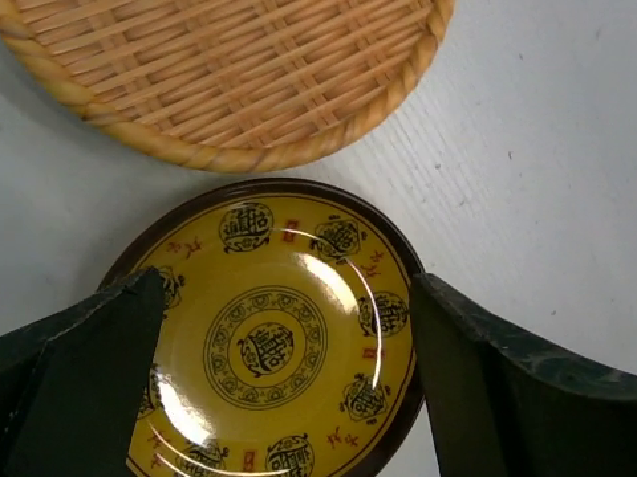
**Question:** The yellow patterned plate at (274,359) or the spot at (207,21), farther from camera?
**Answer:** yellow patterned plate

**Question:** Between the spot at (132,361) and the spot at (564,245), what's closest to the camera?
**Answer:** spot at (132,361)

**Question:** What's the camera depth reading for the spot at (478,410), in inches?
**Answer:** 3.7

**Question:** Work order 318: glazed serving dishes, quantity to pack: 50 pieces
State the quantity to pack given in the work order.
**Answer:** The quantity to pack is 50 pieces.

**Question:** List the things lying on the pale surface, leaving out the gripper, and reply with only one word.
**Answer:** Tableware

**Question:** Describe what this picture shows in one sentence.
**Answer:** Two dark gripper fingers are positioned on either side of a shiny yellow plate with dark decorations, next to a round woven basket on a pale surface.

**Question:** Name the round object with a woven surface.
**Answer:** a wicker basket or tray

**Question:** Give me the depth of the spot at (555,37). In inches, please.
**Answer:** 10.1

